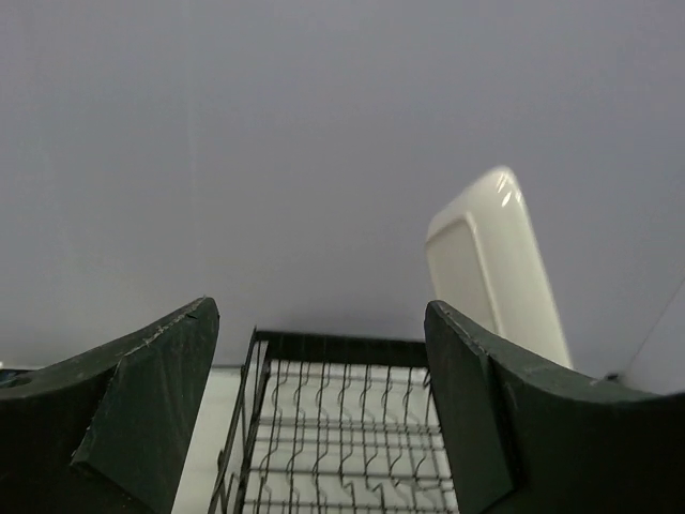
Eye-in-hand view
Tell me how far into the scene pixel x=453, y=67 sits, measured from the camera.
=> Depth: 20.9 in.
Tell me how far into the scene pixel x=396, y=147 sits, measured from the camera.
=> Depth: 22.8 in.
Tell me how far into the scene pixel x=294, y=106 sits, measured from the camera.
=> Depth: 21.4 in.
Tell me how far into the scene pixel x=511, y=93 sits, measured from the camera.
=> Depth: 21.7 in.
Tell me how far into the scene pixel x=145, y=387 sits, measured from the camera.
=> Depth: 3.7 in.
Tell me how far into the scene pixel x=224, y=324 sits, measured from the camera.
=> Depth: 28.0 in.
